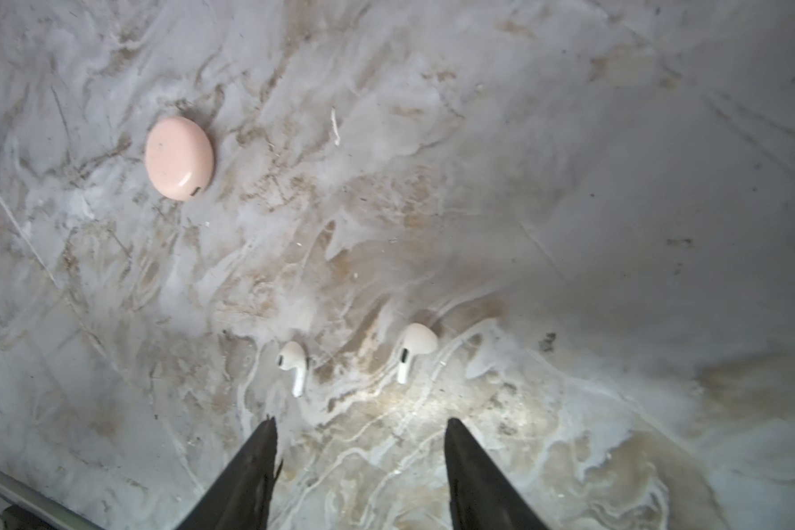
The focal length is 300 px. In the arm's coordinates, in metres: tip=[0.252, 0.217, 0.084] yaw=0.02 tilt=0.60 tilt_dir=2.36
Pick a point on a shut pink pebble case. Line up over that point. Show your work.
Shut pink pebble case: pixel (179, 157)
Going straight down, the gripper lands at: (411, 363)
Gap right in the picture ≈ -0.145 m
Gap up in the picture ≈ 0.109 m
Picture right, in the arm's axes = (cos(yaw), sin(yaw)) = (cos(0.02), sin(0.02)) = (1.000, 0.020)
Picture up, in the arm's axes = (-sin(yaw), cos(yaw)) = (-0.020, 1.000)
Move = gap right · picture right + gap up · picture up = -0.145 · (1.000, 0.020) + 0.109 · (-0.020, 1.000) = (-0.147, 0.106) m
Goal = tip + move = (0.252, 0.217) + (-0.147, 0.106) = (0.105, 0.323) m
Distance to move = √((-0.147)² + 0.106²) = 0.181 m
Lined up before moving (within 0.02 m)? 0.181 ≥ 0.02, so no
